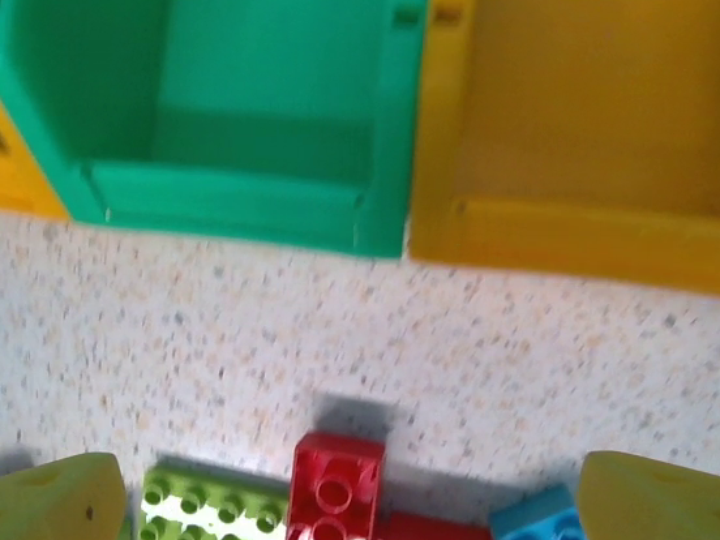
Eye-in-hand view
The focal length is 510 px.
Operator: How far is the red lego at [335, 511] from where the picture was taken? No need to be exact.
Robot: 179 millimeters
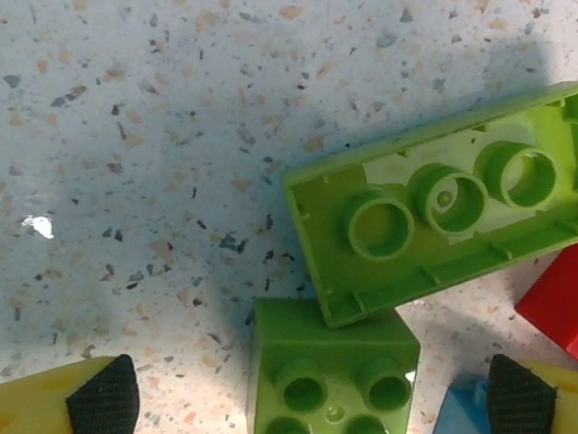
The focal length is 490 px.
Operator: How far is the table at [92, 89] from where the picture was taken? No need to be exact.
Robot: 94 millimeters
